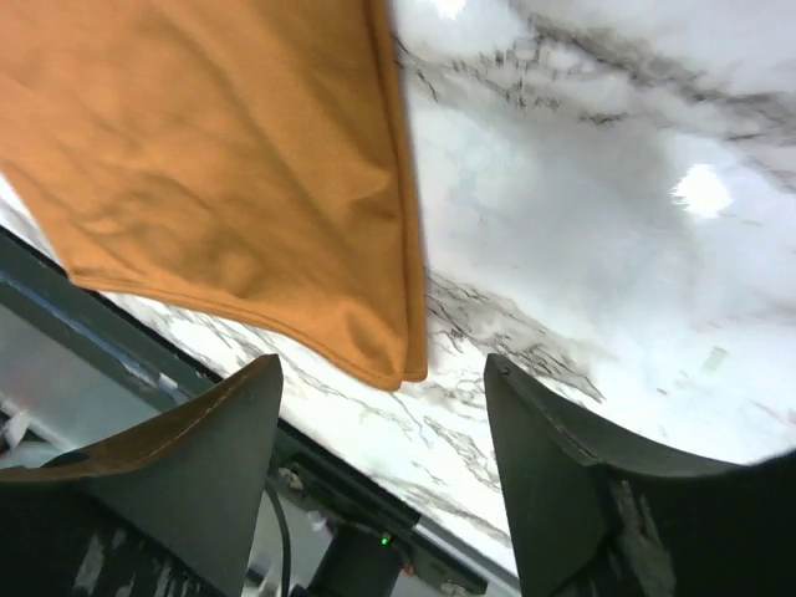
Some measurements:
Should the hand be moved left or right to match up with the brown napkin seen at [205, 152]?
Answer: Left, I think.
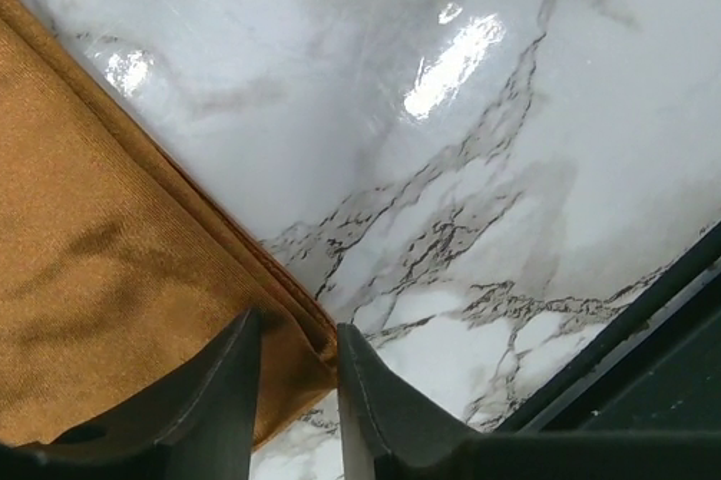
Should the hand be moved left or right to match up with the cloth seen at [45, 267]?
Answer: Left, I think.
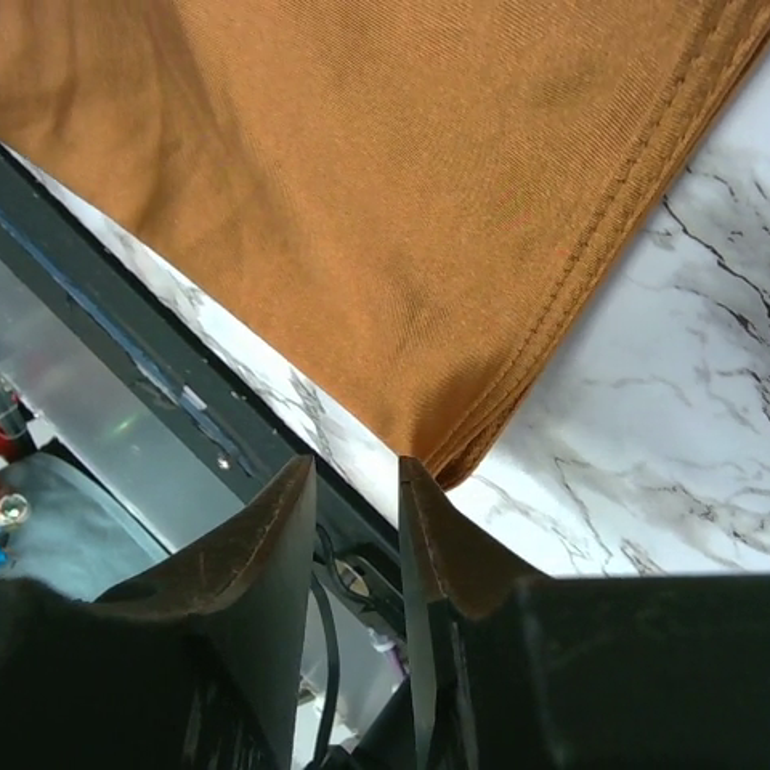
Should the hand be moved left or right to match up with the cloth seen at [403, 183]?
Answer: Right, I think.
